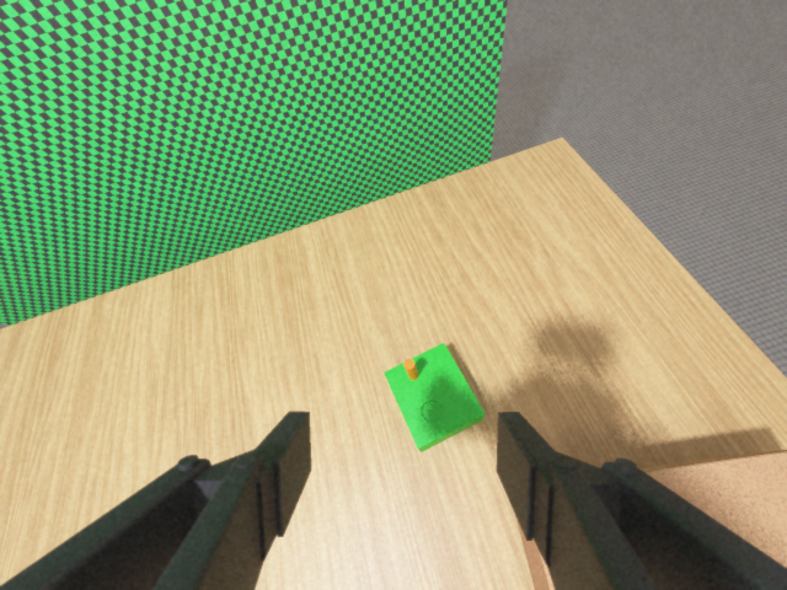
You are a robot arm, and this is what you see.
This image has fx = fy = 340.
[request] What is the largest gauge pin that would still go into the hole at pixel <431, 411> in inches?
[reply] 0.7
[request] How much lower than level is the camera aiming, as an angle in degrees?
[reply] 60
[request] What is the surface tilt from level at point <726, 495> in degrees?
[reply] 0
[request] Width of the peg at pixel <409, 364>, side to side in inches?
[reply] 0.4
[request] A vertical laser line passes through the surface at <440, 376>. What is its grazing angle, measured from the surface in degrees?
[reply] 90
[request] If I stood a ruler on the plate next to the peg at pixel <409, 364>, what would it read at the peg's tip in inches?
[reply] 1.4
